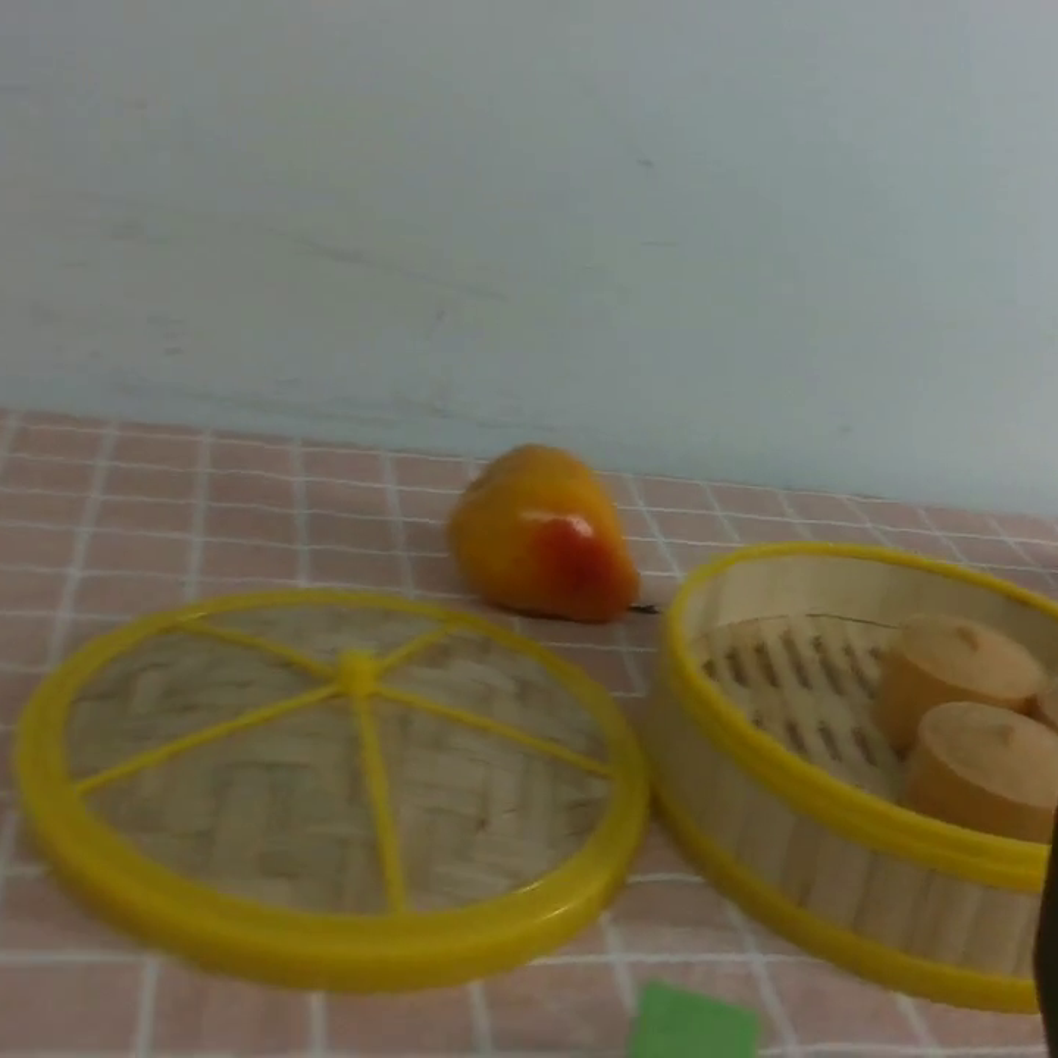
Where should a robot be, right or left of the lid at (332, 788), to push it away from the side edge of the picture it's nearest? left
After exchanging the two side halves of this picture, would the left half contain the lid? no
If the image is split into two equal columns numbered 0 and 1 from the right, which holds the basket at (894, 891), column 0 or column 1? column 0
